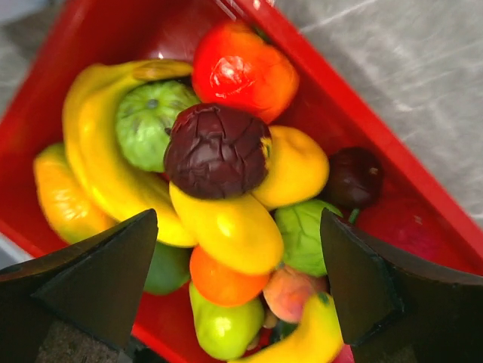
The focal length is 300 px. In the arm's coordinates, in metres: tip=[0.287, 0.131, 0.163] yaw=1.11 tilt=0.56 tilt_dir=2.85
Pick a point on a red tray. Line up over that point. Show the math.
Red tray: pixel (108, 32)
Where the gripper would land: (244, 194)
Gap right in the picture ≈ -0.111 m
Gap up in the picture ≈ 0.100 m
Picture right, in the arm's axes = (cos(yaw), sin(yaw)) = (cos(1.11), sin(1.11)) = (0.445, 0.896)
Picture up, in the arm's axes = (-sin(yaw), cos(yaw)) = (-0.896, 0.445)
Move = gap right × picture right + gap up × picture up = -0.111 × (0.445, 0.896) + 0.100 × (-0.896, 0.445) = (-0.139, -0.055) m
Goal = tip + move = (0.287, 0.131) + (-0.139, -0.055) = (0.148, 0.076) m
Distance to move = √((-0.139)² + (-0.055)²) = 0.149 m
Already lined up (within 0.02 m)? 0.149 ≥ 0.02, so no
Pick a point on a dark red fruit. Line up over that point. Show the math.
Dark red fruit: pixel (216, 151)
Where the gripper would land: (244, 194)
Gap right in the picture ≈ -0.015 m
Gap up in the picture ≈ 0.027 m
Picture right, in the arm's axes = (cos(yaw), sin(yaw)) = (cos(1.11), sin(1.11)) = (0.445, 0.896)
Picture up, in the arm's axes = (-sin(yaw), cos(yaw)) = (-0.896, 0.445)
Move = gap right × picture right + gap up × picture up = -0.015 × (0.445, 0.896) + 0.027 × (-0.896, 0.445) = (-0.031, -0.001) m
Goal = tip + move = (0.287, 0.131) + (-0.031, -0.001) = (0.256, 0.130) m
Distance to move = √((-0.031)² + (-0.001)²) = 0.031 m
Already lined up (within 0.02 m)? 0.031 ≥ 0.02, so no
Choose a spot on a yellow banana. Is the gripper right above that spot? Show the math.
Yellow banana: pixel (124, 190)
Where the gripper would land: (244, 194)
Gap right in the picture ≈ -0.105 m
Gap up in the picture ≈ -0.021 m
Picture right, in the arm's axes = (cos(yaw), sin(yaw)) = (cos(1.11), sin(1.11)) = (0.445, 0.896)
Picture up, in the arm's axes = (-sin(yaw), cos(yaw)) = (-0.896, 0.445)
Move = gap right × picture right + gap up × picture up = -0.105 × (0.445, 0.896) + (-0.021) × (-0.896, 0.445) = (-0.028, -0.103) m
Goal = tip + move = (0.287, 0.131) + (-0.028, -0.103) = (0.259, 0.028) m
Distance to move = √((-0.028)² + (-0.103)²) = 0.107 m
Lined up (within 0.02 m)? 0.107 ≥ 0.02, so no
